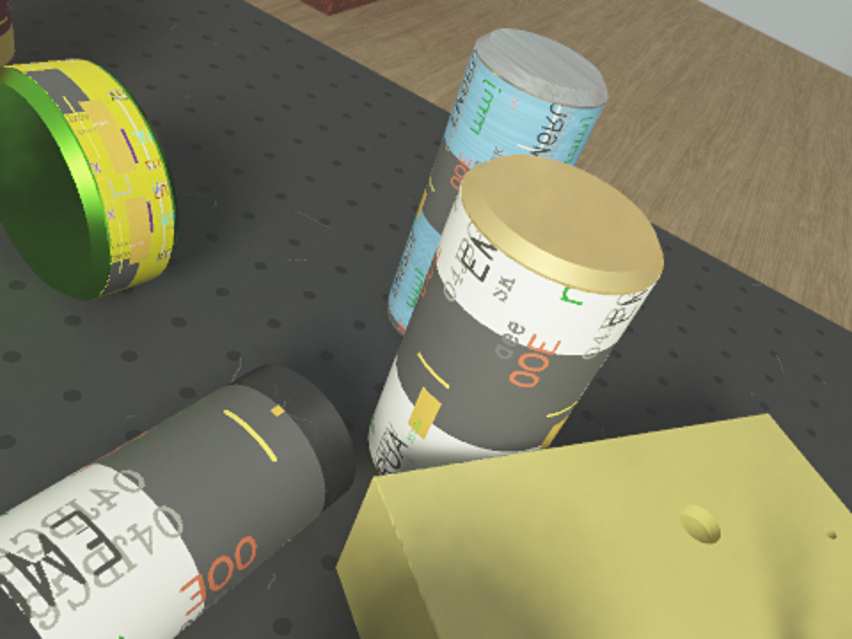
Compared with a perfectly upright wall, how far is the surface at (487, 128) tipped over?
0°

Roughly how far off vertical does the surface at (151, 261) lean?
14°

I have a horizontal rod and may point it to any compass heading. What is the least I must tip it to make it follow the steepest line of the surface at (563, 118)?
90°

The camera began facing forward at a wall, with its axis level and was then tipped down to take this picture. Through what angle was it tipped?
38°

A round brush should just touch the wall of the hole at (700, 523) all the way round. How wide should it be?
0.015 metres

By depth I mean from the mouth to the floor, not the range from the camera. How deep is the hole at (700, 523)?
0.006 metres

